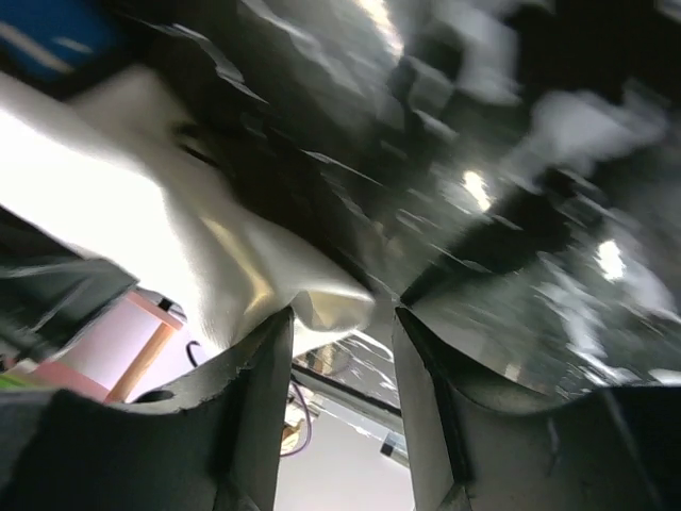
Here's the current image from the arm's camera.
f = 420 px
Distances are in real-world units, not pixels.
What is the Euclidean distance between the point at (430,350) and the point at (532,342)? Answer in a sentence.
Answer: The direct distance between the point at (430,350) and the point at (532,342) works out to 0.040 m.
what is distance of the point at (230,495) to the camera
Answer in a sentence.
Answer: Looking through the camera, the point at (230,495) is about 0.073 m away.
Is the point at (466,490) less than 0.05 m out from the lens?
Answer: No.
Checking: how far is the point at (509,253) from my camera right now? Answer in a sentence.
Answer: Along the camera's viewing axis, the point at (509,253) is 0.089 m out.
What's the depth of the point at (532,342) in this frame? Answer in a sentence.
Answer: The z-distance from the camera to the point at (532,342) is 0.119 m.
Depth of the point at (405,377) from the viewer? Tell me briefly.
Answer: The camera depth at the point at (405,377) is 0.116 m.
